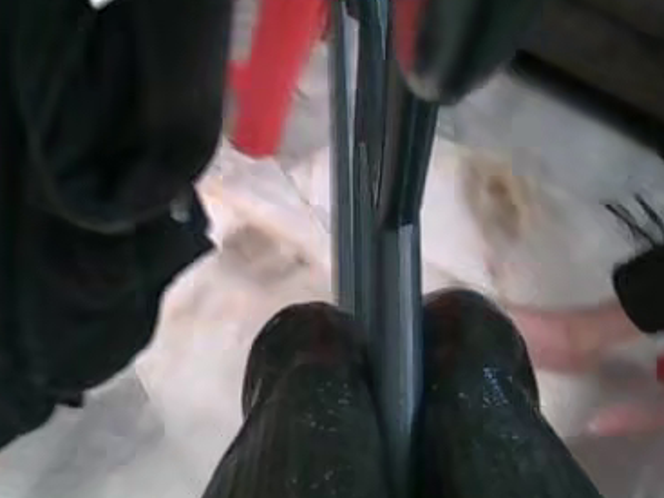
> What's the z-distance of the point at [170, 243] from the camera in inches?
approximately 17.2 inches
> As seen in the photo, which lies farther from the camera: the point at [284, 102] or the point at [520, 20]?
the point at [284, 102]
> the camera and the point at [254, 154] more than 30 inches apart?
yes
